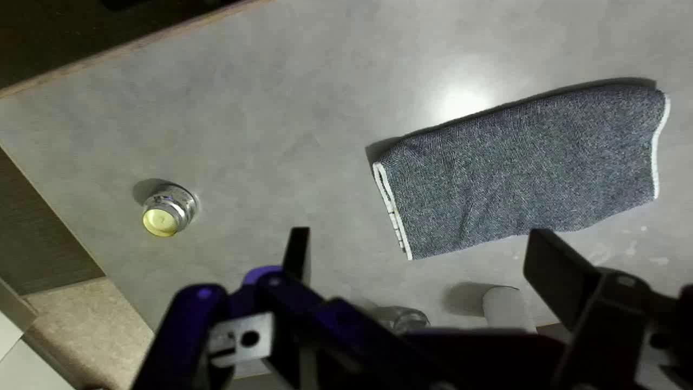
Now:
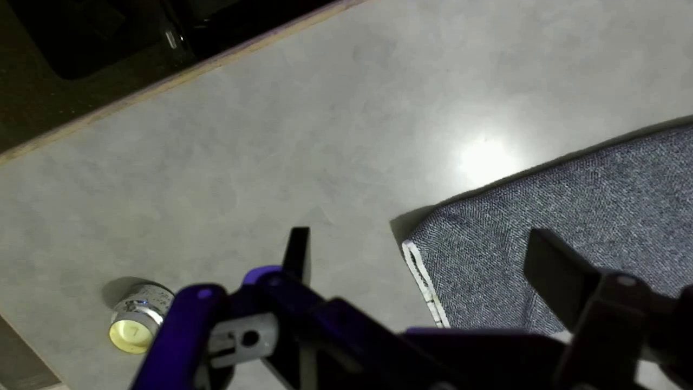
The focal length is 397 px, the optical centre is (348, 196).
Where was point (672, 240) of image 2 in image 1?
[571, 175]
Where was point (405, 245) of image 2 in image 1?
[375, 166]
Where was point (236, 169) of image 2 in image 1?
[247, 97]
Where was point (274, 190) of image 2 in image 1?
[276, 116]
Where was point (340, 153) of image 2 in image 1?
[331, 90]
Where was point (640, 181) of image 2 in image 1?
[553, 128]
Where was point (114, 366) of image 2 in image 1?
[139, 250]
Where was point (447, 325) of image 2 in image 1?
[403, 232]
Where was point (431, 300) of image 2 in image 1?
[392, 211]
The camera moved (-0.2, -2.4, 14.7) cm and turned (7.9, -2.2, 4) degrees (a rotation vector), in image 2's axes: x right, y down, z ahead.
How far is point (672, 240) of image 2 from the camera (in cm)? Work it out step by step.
In image 1: (571, 175)
Lens distortion: small
Without the rotation = (571, 175) rotated by (-7.9, 2.2, -4) degrees = (591, 214)
Shift in x = 591 − 672 = -81 px
Pixels from centre = 591 − 348 = 243 px
Depth = (focal length × move right − pixels from centre × move ahead) / shift = (397 × (-0.2) − 243 × 14.7) / (-81) = (-79.4 − 3572.1) / (-81) = -3651.5 / (-81) = 45.1 cm
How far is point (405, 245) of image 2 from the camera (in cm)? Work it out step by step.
In image 1: (375, 166)
Lens distortion: small
Without the rotation = (375, 166) rotated by (-7.9, 2.2, -4) degrees = (390, 218)
Shift in y = 218 − 245 = -27 px
Pixels from centre = 218 − 196 = 22 px
Depth = (focal length × move down − pixels from centre × move ahead) / shift = (397 × (-2.4) − 22 × 14.7) / (-27) = (-952.8 − 323.4) / (-27) = -1276.2 / (-27) = 47.3 cm
